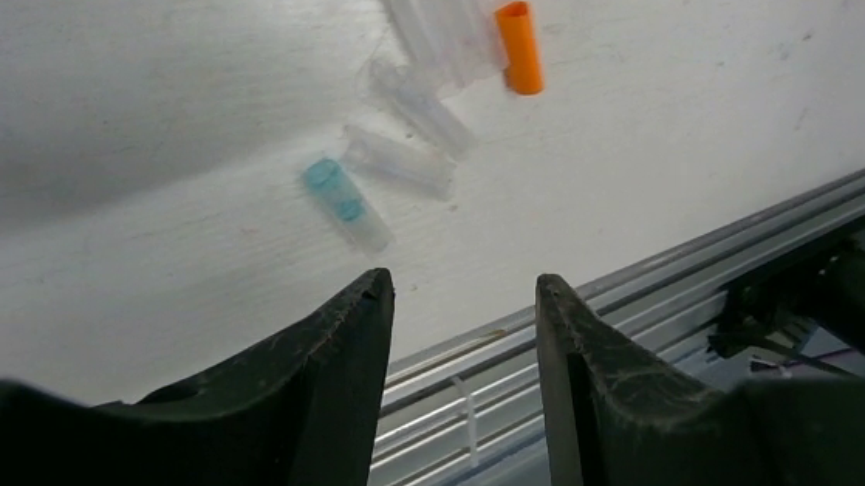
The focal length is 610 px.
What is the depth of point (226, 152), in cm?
17.8
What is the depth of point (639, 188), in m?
0.290
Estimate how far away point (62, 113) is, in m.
0.151
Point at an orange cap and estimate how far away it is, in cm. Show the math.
Location: (514, 19)
Endpoints: (511, 4), (528, 94)
Span in the image = sqrt((528 - 511)^2 + (94 - 4)^2) = 92 px
Real span: about 3.1 cm
Depth = focal length * real span / span in the image = 610 * 3.1 / 92 = 20.6 cm
